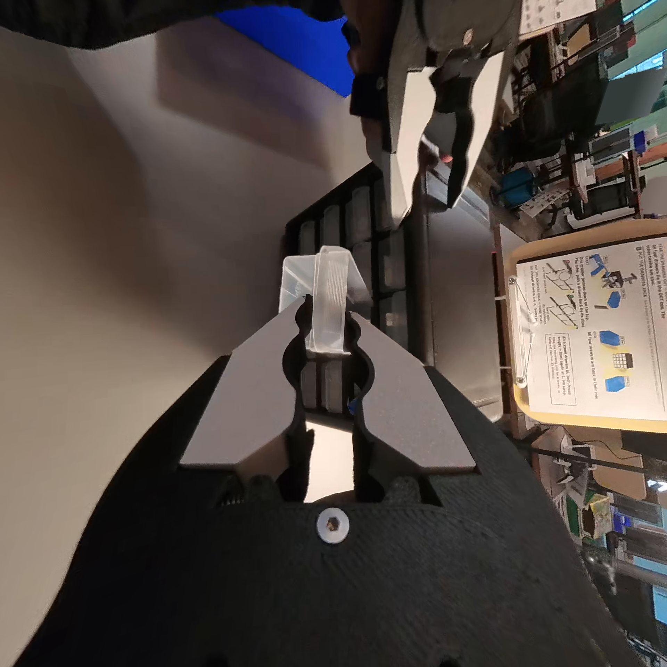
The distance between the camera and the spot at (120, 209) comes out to 275 millimeters.
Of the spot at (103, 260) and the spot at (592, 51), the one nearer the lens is the spot at (103, 260).
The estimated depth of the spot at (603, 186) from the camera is 4555 millimeters.
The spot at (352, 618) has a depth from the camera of 41 millimeters.
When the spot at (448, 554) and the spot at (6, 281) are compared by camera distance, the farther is the spot at (6, 281).
